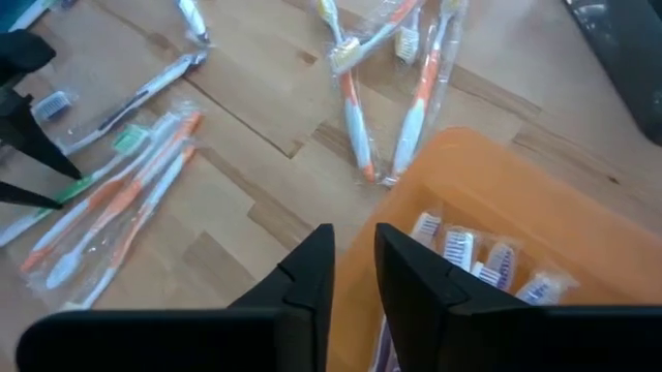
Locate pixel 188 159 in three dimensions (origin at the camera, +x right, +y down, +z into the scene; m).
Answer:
(-0.122, -0.021, 0.293)

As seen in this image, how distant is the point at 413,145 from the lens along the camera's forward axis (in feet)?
0.828

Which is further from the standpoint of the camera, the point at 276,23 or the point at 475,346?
the point at 276,23

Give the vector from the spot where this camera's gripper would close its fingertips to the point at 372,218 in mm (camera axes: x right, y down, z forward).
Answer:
(21, 7, 138)

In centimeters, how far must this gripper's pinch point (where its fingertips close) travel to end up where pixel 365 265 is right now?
13.6

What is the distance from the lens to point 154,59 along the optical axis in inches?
13.22

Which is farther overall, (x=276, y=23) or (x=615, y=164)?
(x=276, y=23)

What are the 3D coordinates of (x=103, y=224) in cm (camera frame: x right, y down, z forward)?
(-19.5, 3.6, 29.0)

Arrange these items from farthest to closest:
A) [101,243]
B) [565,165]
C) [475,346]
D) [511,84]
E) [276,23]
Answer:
[276,23] → [101,243] → [511,84] → [565,165] → [475,346]

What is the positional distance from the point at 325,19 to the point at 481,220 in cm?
21.5

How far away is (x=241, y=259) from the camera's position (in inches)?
10.15

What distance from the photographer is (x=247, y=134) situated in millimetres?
289

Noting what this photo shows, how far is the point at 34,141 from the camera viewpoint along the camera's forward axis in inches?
11.14

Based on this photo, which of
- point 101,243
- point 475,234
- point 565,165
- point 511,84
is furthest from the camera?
point 101,243

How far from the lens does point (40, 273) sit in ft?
0.943

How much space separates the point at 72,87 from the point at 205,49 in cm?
15.0

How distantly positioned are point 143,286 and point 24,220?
0.476 ft

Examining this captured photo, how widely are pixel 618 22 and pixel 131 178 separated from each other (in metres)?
0.401

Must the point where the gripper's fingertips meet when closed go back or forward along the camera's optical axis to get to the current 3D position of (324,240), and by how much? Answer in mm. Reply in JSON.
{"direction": "back", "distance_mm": 18}

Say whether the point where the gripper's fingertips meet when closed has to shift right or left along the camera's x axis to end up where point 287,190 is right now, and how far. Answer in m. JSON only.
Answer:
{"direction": "left", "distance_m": 0.044}

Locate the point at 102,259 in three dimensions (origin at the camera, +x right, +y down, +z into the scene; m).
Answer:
(-0.190, 0.064, 0.280)

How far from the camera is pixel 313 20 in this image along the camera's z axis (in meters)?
0.313

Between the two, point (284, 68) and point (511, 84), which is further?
point (284, 68)

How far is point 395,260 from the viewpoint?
0.084m

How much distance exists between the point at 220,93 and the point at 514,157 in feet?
0.819

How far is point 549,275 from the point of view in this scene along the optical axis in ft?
0.618

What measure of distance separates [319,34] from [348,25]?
2.7 cm
